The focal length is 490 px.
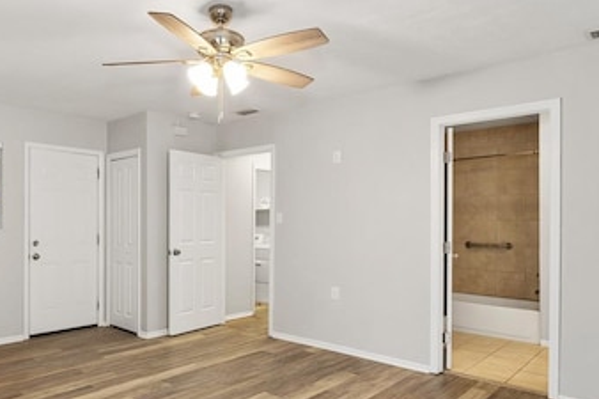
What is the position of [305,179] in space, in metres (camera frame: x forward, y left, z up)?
(5.19, -0.03, 0.19)

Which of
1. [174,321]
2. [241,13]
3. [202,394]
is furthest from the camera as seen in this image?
[174,321]

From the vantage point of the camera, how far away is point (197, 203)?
558 centimetres

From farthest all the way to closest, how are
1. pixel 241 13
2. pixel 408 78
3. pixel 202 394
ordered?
pixel 408 78
pixel 202 394
pixel 241 13

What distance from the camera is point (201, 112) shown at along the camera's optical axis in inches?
211

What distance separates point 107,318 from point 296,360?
8.35ft

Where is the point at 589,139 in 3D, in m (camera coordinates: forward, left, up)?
(3.70, -1.93, 0.39)

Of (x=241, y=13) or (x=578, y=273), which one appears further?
(x=578, y=273)

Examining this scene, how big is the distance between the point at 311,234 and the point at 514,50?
2.38 m

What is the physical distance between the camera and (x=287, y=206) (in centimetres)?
531

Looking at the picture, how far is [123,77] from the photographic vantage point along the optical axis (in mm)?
4022

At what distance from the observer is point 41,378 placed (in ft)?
11.9

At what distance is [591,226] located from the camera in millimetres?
3658

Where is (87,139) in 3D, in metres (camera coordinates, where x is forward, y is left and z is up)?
(5.51, 2.49, 0.70)

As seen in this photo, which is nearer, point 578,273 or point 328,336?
point 578,273

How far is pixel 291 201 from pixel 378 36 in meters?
2.25

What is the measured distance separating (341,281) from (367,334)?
22.0 inches

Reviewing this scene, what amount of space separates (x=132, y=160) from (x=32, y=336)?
222cm

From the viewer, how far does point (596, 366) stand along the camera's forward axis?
359cm

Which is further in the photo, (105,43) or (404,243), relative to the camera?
(404,243)

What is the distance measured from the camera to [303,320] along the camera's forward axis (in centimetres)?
511

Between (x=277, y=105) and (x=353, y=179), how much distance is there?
3.77 feet

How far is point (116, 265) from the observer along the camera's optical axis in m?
5.51
